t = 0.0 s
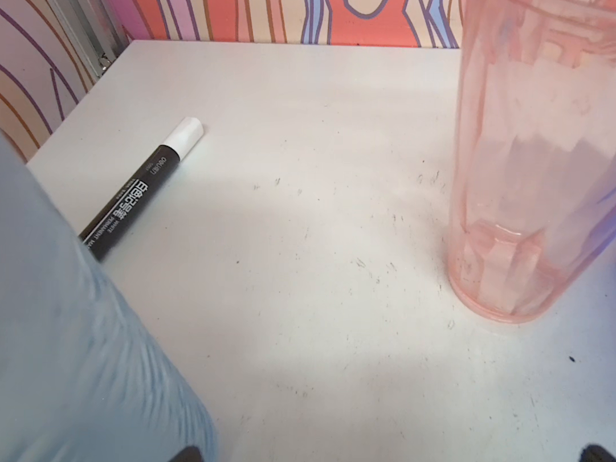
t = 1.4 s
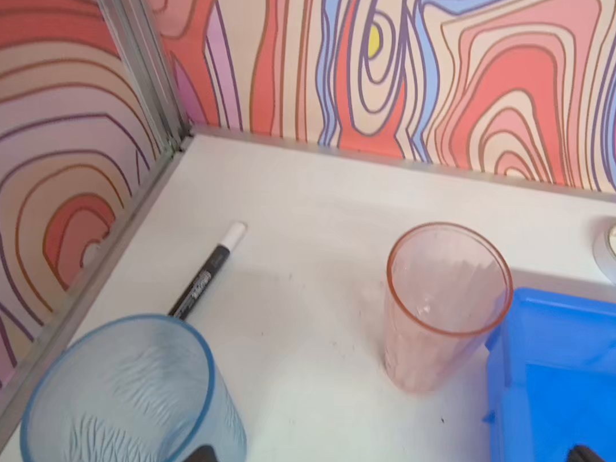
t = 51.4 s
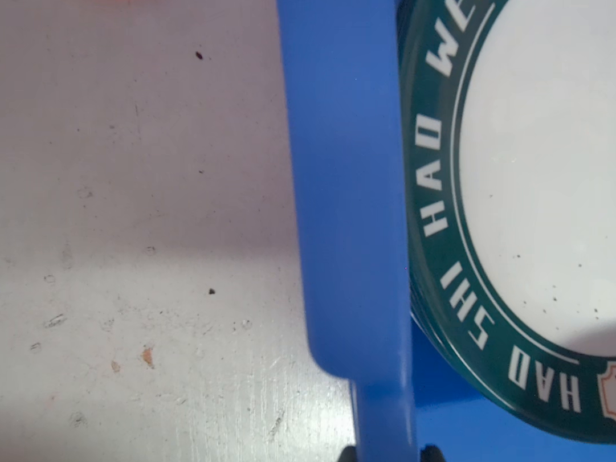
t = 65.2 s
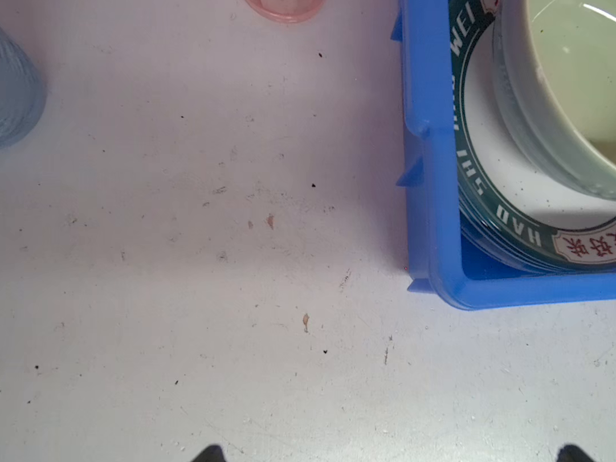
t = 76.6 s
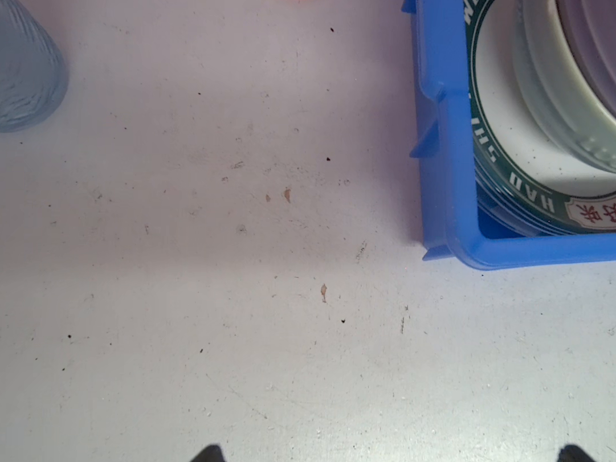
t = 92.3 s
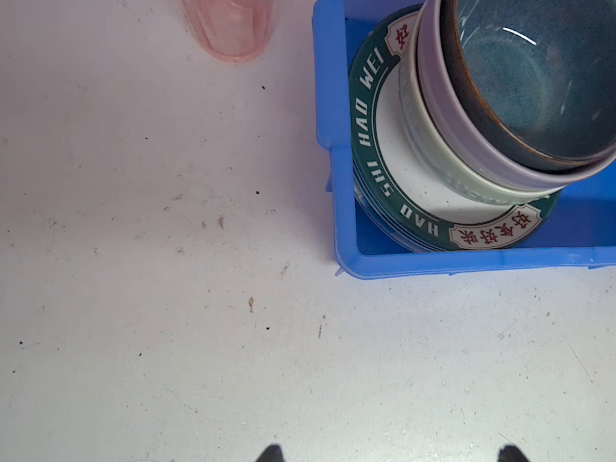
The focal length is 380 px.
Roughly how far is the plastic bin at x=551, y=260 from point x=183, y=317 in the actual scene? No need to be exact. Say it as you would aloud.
two hundred sixty-five millimetres
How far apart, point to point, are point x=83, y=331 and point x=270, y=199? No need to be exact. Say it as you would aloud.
one hundred fifty-three millimetres
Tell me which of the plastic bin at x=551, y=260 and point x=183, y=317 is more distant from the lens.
point x=183, y=317
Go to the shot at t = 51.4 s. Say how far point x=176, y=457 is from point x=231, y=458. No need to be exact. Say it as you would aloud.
twenty-two millimetres
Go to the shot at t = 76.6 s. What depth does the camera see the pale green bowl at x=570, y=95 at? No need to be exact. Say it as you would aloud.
one hundred sixty-four millimetres
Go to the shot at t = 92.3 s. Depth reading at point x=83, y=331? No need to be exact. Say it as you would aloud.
three hundred millimetres
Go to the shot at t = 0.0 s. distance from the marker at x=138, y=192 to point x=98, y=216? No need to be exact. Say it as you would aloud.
twenty-four millimetres
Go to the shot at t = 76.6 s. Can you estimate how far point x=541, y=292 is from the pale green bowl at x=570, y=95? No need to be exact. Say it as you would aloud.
one hundred forty-one millimetres
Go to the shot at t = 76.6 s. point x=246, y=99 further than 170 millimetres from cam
yes
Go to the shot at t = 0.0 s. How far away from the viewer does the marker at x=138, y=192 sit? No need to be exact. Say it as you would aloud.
two hundred fifty-six millimetres
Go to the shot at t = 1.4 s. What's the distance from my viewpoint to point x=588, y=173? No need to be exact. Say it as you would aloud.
four hundred seventy millimetres
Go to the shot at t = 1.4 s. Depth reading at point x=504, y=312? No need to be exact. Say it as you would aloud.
two hundred fifteen millimetres
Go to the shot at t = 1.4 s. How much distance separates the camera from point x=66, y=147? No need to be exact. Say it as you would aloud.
four hundred fifty-four millimetres
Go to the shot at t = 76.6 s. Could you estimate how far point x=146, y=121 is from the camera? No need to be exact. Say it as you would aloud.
two hundred sixty-seven millimetres
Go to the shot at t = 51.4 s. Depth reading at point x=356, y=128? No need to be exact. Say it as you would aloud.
sixty-eight millimetres
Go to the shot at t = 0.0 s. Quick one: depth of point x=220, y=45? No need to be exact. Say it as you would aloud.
three hundred ninety-eight millimetres
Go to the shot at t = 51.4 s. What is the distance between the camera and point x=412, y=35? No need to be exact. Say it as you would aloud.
one hundred seven millimetres
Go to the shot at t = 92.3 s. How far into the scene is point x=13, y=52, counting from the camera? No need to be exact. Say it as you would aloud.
three hundred thirty-five millimetres
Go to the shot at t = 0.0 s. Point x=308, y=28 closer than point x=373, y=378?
no
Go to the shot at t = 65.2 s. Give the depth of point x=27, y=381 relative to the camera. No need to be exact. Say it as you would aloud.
two hundred forty-two millimetres
